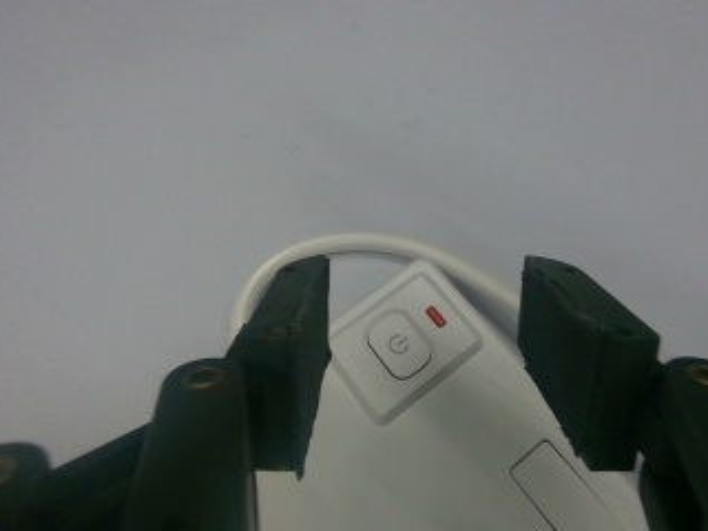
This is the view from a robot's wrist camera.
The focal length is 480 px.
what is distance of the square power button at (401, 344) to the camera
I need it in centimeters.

13.5 centimetres

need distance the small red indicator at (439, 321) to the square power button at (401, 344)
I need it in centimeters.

1.3 centimetres

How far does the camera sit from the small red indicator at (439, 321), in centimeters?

13.7 centimetres

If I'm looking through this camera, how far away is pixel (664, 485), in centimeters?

6.2 centimetres

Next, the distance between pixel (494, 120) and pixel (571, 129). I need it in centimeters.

3.1 centimetres

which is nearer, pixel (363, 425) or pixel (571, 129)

pixel (363, 425)

